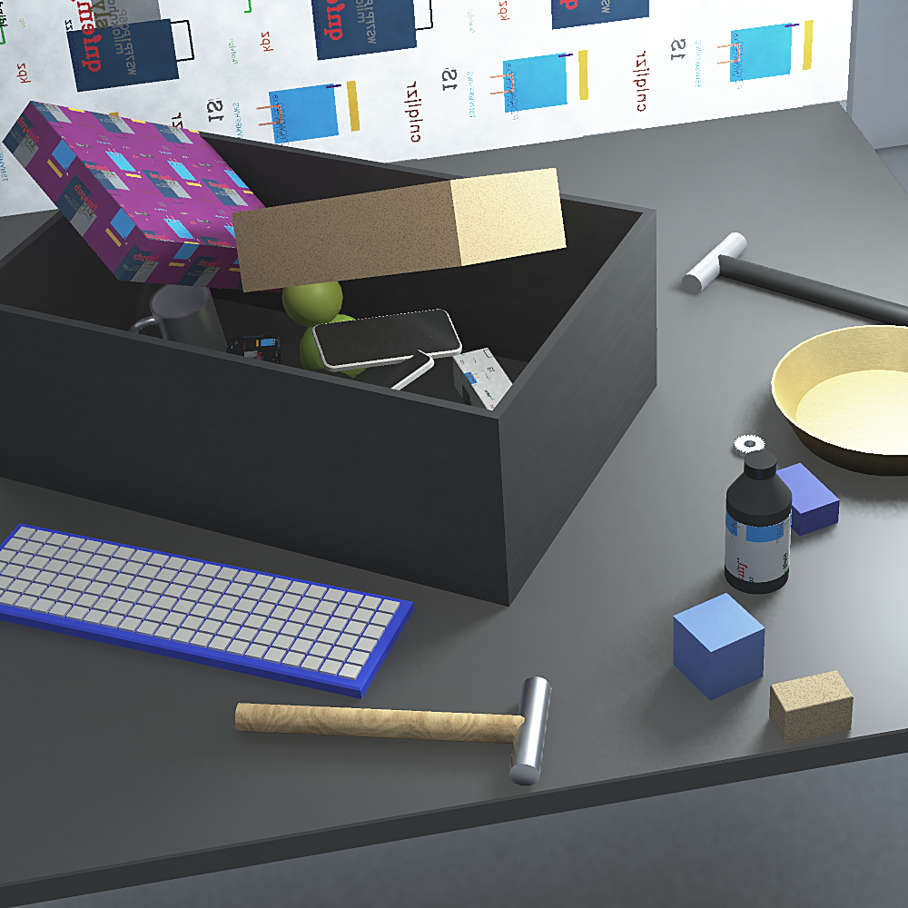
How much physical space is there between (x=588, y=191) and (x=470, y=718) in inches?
39.30

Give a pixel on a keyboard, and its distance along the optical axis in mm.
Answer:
(198, 610), 1978 mm

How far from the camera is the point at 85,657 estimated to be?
1.96m

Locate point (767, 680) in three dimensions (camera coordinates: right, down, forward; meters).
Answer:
(0.284, 0.205, 1.876)

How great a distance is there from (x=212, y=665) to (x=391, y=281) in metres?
0.58

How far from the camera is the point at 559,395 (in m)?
1.99

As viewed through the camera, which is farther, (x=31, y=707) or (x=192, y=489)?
(x=192, y=489)

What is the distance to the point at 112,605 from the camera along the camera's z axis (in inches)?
78.45

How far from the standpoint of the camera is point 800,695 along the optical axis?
1.80m

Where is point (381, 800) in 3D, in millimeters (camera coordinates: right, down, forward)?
(-62, 298, 1783)

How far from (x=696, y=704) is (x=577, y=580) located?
0.21m

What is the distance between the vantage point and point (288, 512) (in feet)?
6.69

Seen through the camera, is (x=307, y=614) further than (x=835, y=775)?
No

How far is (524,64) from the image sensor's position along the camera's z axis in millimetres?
2674

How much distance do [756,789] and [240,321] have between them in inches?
34.86

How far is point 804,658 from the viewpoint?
1897mm

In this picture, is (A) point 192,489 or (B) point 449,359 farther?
(B) point 449,359

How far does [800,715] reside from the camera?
5.878 feet
